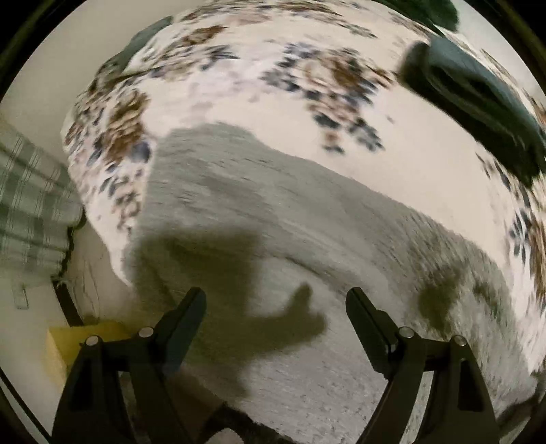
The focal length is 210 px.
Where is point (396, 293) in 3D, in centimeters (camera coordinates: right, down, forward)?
(10.6, 5.3, 15.9)

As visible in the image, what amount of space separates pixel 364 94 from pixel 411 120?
0.08 metres

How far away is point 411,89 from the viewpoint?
23.5 centimetres

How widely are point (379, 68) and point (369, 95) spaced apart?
104 millimetres

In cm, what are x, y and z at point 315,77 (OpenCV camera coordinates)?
(5.9, -23.9, 25.4)

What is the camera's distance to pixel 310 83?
250 millimetres

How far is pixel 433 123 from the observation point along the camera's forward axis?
22.0 centimetres

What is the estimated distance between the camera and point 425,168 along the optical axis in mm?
204

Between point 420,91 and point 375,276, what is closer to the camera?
point 375,276

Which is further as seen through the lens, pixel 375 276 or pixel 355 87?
pixel 355 87

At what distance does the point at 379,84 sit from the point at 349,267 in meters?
0.29

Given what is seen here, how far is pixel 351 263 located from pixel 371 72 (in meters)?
0.32

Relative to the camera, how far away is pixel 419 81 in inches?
8.43

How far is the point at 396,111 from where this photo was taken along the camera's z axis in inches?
8.97

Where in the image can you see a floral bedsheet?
(238, 85)

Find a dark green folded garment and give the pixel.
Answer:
(477, 92)

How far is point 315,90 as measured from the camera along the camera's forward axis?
0.800ft

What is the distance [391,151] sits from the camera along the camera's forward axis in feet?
0.69

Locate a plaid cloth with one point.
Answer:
[30, 198]
